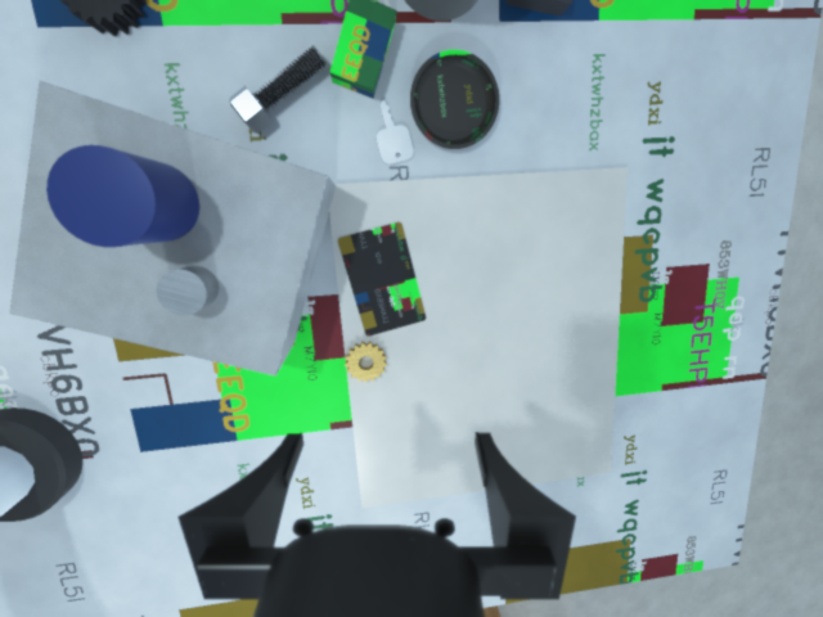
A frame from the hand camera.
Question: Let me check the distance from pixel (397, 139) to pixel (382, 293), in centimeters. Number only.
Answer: 12.2

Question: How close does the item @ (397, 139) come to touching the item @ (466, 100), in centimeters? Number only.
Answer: 0.8

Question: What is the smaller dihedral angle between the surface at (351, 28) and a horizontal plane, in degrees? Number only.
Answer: 0

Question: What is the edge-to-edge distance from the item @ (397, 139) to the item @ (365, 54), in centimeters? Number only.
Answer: 0.7

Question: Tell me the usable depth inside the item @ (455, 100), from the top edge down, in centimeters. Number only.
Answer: 0.8

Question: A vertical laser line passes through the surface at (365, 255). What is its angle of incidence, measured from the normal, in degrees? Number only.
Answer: 0

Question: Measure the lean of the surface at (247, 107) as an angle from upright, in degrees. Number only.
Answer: 90

